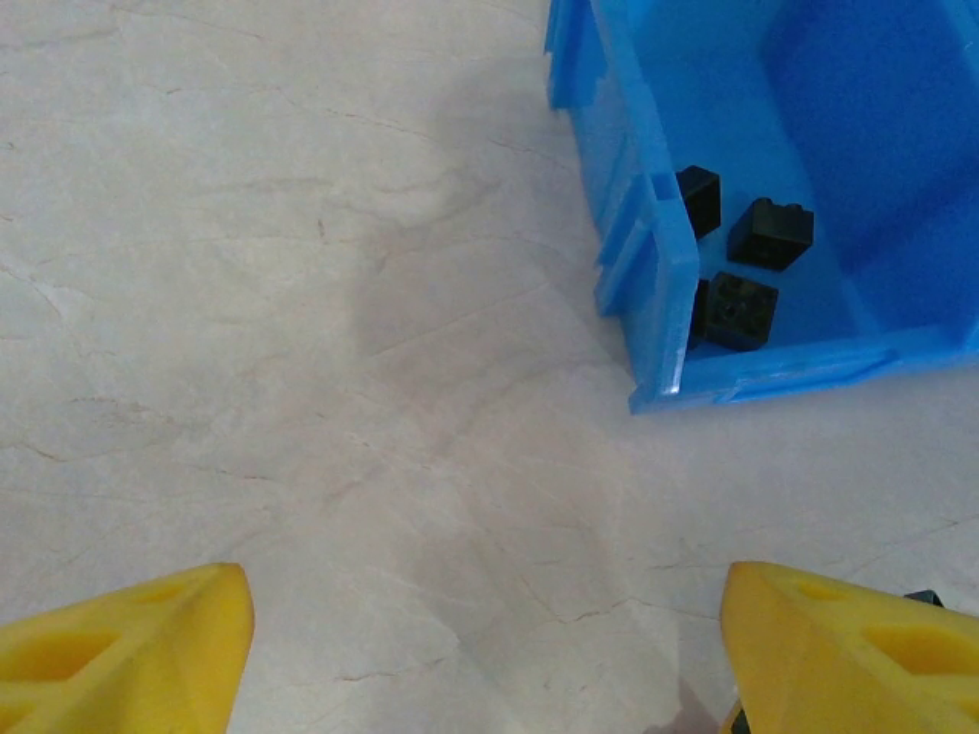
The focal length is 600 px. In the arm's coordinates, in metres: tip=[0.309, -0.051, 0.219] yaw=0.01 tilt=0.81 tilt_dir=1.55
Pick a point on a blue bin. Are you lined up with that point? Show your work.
Blue bin: at (834, 107)
Going straight down, the gripper lands at: (469, 591)
Offset right in the picture ≈ 0.189 m
Offset up in the picture ≈ 0.233 m
Picture right, in the arm's axes = (cos(yaw), sin(yaw)) = (cos(0.01), sin(0.01)) = (1.000, 0.010)
Picture up, in the arm's axes = (-sin(yaw), cos(yaw)) = (-0.010, 1.000)
Move = offset right × picture right + offset up × picture up = 0.189 × (1.000, 0.010) + 0.233 × (-0.010, 1.000) = (0.187, 0.235) m
New position = tip + move = (0.309, -0.051) + (0.187, 0.235) = (0.496, 0.184) m
Length of the move = √(0.187² + 0.235²) = 0.300 m
Lined up (within 0.02 m)? 0.300 ≥ 0.02, so no
